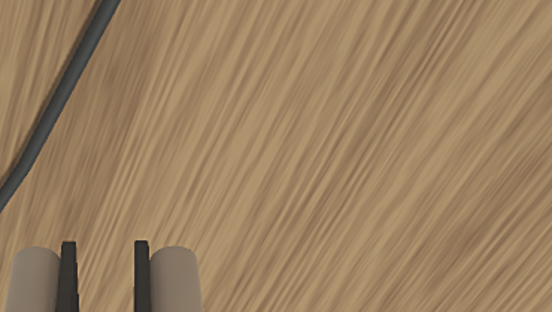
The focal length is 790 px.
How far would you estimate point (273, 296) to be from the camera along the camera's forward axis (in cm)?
25.4

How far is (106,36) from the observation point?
0.192 metres

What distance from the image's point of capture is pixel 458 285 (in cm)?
25.9

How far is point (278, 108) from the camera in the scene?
0.211 metres

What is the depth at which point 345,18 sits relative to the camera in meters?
0.197
